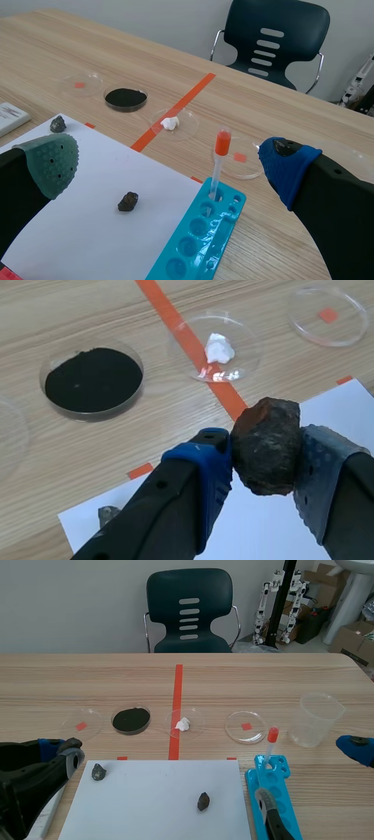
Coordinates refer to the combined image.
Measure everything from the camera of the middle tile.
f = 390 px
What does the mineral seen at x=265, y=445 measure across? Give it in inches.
0.9 in.
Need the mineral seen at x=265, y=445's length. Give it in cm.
3.4 cm.
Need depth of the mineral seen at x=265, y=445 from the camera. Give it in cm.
12.6 cm.
